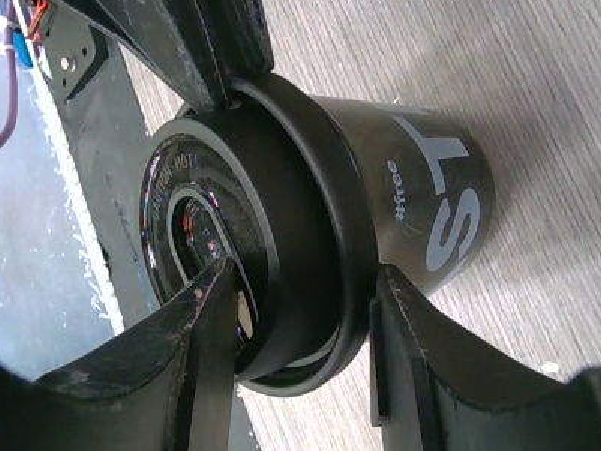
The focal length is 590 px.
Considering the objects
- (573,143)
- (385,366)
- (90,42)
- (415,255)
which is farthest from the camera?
(90,42)

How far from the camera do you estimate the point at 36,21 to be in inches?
16.36

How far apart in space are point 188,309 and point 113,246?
333mm

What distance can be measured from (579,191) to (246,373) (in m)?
0.12

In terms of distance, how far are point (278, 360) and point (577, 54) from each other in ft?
0.43

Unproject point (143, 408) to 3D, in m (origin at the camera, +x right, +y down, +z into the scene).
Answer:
(-0.017, 0.019, 0.064)

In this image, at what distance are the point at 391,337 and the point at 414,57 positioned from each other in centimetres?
14.3

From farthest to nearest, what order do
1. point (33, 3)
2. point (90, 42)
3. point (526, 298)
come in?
point (33, 3), point (90, 42), point (526, 298)

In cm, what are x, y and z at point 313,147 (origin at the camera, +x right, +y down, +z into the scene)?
(0.3, -1.7, 12.9)

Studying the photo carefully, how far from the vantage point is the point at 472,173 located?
184 millimetres

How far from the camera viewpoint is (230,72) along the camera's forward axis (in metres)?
0.14

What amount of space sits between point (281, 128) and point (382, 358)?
57mm

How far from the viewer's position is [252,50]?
14.2 centimetres

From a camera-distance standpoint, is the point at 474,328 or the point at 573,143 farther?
the point at 474,328

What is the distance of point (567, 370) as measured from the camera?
20.0cm

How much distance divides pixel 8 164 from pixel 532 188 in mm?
489

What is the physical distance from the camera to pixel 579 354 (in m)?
0.20

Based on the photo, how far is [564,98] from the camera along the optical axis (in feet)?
0.60

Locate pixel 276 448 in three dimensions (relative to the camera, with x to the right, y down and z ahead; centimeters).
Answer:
(-1.3, 12.3, 32.8)

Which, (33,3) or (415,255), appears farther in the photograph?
(33,3)

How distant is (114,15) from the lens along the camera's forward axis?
0.14 metres

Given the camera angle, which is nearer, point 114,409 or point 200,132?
point 114,409

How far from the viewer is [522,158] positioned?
0.649ft
